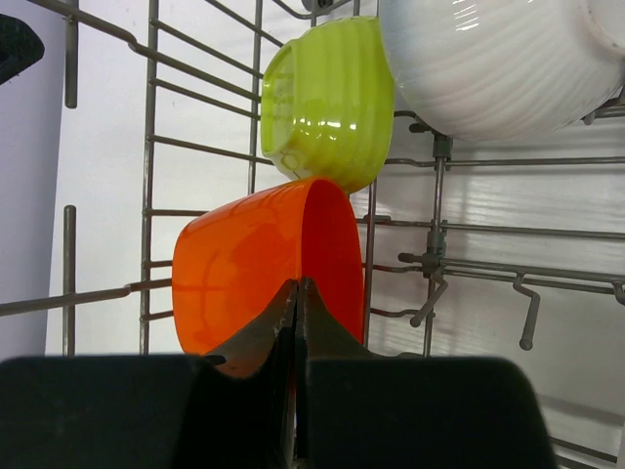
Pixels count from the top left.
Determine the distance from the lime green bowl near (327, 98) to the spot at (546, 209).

154 mm.

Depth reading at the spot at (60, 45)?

603 mm.

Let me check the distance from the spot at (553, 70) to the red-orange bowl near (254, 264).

130 mm.

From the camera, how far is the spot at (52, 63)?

601 mm.

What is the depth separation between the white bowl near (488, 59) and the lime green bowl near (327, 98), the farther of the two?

62 mm.

